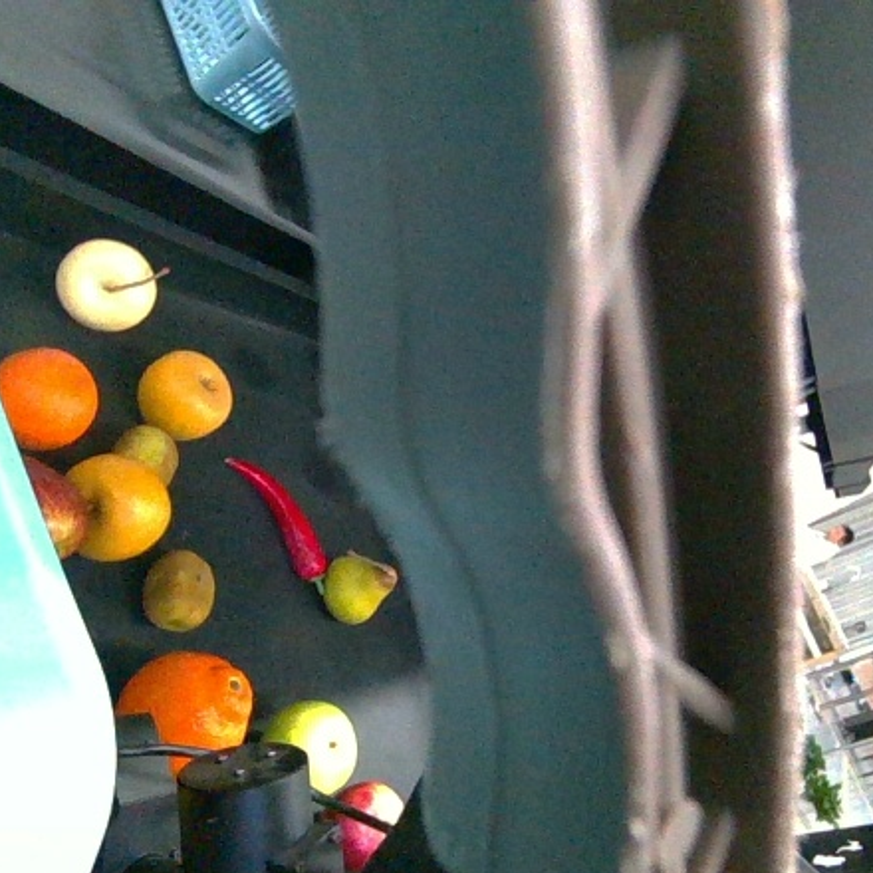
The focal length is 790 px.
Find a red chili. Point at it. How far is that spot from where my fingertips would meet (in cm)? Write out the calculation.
Where the fingertips would meet: at (542, 651), depth ≈ 10.2 cm
Red chili: at (280, 518), depth ≈ 80.6 cm
Forward = object depth - fingertip depth = 80.6 - 10.2 = 70.4 cm
Right of the fingertips ≈ -20.4 cm
Down from the fingertips ≈ 1.4 cm
Total distance = sqrt(forward^2 + right^2 + down^2) = sqrt(70.4^2 + (-20.4)^2 + 1.4^2) = 73.3 cm
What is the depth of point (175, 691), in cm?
54.6
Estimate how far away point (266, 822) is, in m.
0.07
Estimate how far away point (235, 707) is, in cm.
55.6
